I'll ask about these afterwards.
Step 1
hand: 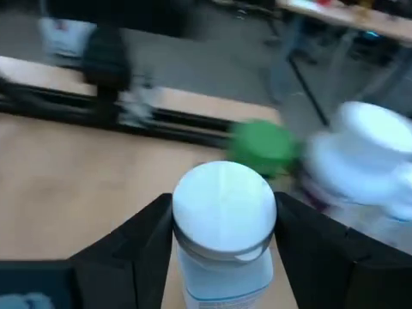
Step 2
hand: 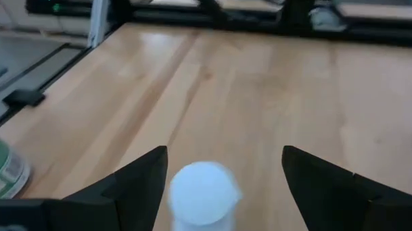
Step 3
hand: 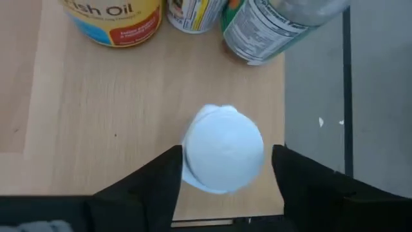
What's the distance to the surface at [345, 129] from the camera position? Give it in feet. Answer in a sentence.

The camera sees the surface at [345, 129] at a depth of 4.8 ft.

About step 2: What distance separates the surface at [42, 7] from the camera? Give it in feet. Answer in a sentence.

The distance from the camera to the surface at [42, 7] comes out to 1.7 ft.

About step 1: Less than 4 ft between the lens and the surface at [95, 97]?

yes

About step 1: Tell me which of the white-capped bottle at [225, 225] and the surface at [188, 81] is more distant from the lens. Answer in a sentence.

As for the white-capped bottle at [225, 225] and the surface at [188, 81], the farther away is the surface at [188, 81].

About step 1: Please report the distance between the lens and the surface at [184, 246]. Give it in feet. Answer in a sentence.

The depth of the surface at [184, 246] is 0.3 ft.

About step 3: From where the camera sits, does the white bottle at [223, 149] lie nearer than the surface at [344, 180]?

no

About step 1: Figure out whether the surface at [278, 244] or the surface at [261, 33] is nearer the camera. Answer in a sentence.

Of the surface at [278, 244] and the surface at [261, 33], the one nearer the lens is the surface at [278, 244].

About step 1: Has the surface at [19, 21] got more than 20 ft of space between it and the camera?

no

